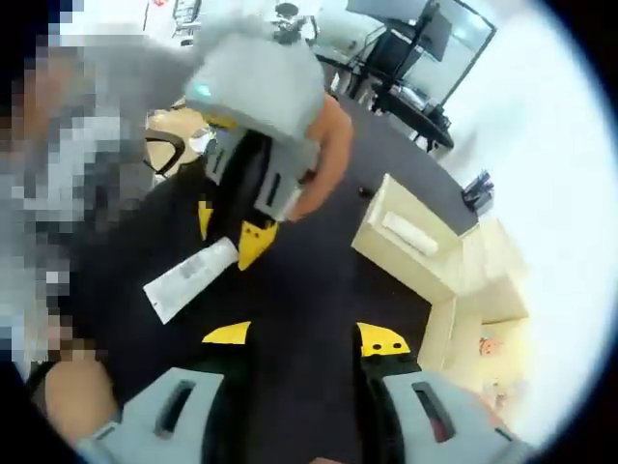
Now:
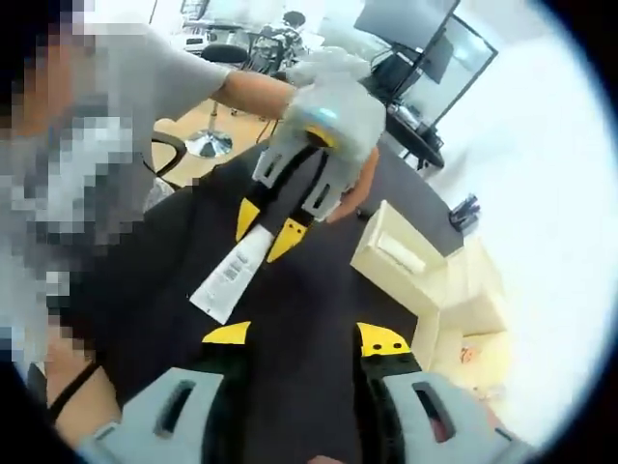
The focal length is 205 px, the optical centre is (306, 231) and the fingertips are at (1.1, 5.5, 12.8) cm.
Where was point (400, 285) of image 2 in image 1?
[410, 269]
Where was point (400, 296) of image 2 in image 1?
[410, 281]
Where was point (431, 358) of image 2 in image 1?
[446, 351]
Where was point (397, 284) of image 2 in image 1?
[406, 268]
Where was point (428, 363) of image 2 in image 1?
[442, 357]
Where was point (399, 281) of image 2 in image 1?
[408, 265]
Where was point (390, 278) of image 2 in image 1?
[398, 262]
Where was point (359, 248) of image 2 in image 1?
[361, 229]
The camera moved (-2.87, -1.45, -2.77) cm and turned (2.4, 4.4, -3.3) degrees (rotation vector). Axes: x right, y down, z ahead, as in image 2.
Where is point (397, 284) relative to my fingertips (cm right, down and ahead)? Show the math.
In image 1: (406, 268)
Lens distortion: too large to triangulate
Depth by eye ≈ 29.5 cm
Right of the camera ≈ 14.4 cm
Down from the camera ≈ 8.4 cm
From the fingertips = (right, down, depth) − fingertips = (14.4, 8.4, 29.5) − (1.1, 5.5, 12.8) = (13.3, 2.9, 16.7) cm
If I closed now, would that point be between the fingertips? no
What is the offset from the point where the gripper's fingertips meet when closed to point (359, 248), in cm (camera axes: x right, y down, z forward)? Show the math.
In image 1: (361, 229)
Lens distortion: small
With the camera's turn undone = (361, 229) rotated by (-2.4, -4.4, 3.3) degrees = (344, 240)
Shift in x = 344 − 359 = -15 px
Pixels from centre = 344 − 306 = 38 px
Depth = (focal length × move right − pixels from centre × move ahead) ÷ shift = (205 × (-2.87) − 38 × (-2.77)) ÷ (-15) = (-588.35 − (-105.26)) ÷ (-15) = -483.09 ÷ (-15) = 32.2 cm
Right of the camera ≈ 8.6 cm
Down from the camera ≈ 2.8 cm
From the fingertips = (right, down, depth) − fingertips = (8.6, 2.8, 32.2) − (1.1, 5.5, 12.8) = (7.5, -2.7, 19.4) cm
If I closed now, would that point be between the fingertips? no
